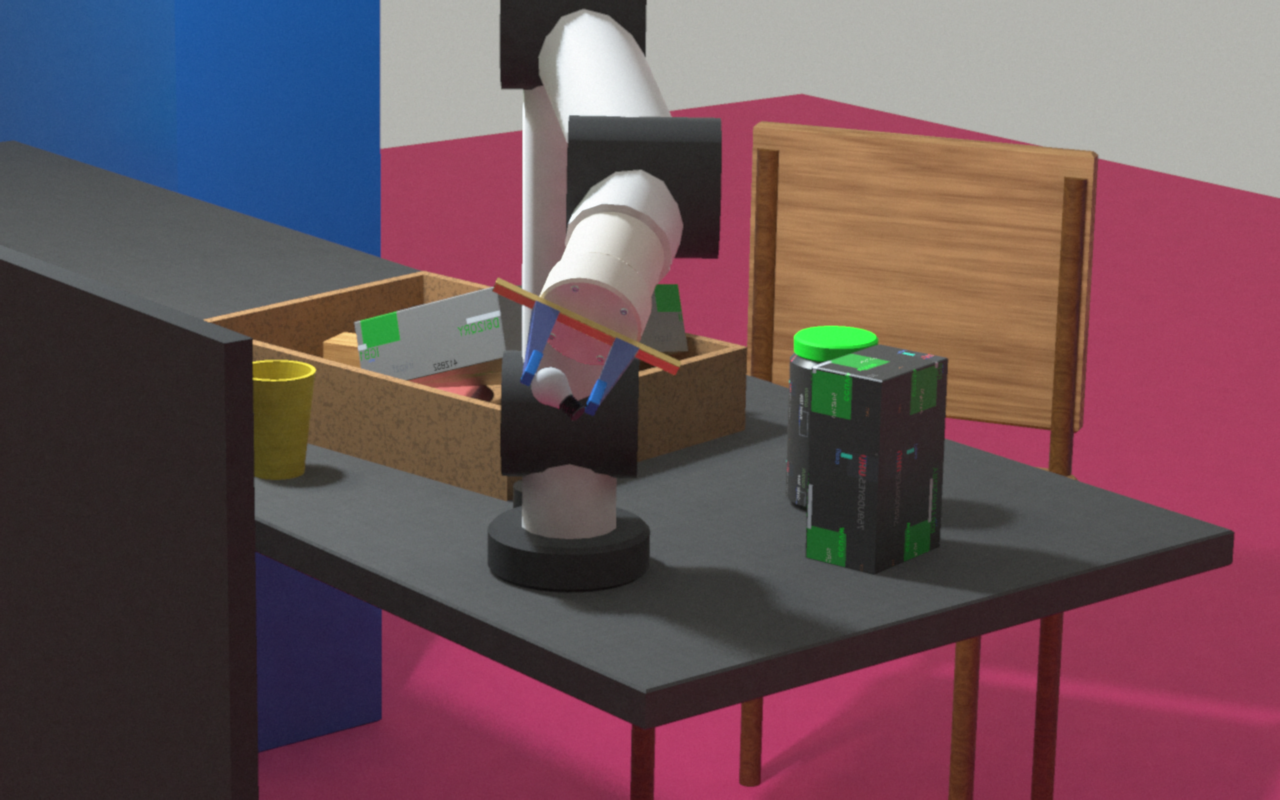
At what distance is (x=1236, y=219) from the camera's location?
295.55 inches

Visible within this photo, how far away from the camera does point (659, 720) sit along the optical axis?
2233 mm

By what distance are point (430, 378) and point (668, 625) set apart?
0.489m

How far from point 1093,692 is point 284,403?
2.084m

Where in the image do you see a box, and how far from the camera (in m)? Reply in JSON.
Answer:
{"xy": [876, 458], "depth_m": 2.443}

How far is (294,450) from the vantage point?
267.4cm

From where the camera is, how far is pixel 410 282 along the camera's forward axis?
120.42 inches

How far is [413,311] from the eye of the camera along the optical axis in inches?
107.86

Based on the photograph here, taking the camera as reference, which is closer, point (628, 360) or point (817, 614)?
point (628, 360)

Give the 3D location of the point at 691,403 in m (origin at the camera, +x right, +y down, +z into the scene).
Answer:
(0.044, 0.003, 2.785)

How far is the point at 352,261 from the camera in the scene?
3.447m

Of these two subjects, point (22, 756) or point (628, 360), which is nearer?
point (628, 360)

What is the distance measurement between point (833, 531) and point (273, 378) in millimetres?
519

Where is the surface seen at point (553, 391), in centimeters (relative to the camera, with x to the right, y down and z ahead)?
(-5.3, -0.5, 199.8)

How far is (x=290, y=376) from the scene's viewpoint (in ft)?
8.874

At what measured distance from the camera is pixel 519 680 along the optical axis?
4486mm

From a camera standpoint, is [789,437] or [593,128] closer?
[593,128]

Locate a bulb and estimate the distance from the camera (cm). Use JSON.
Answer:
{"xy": [556, 392], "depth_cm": 199.9}

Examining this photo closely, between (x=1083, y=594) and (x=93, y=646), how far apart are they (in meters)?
0.793
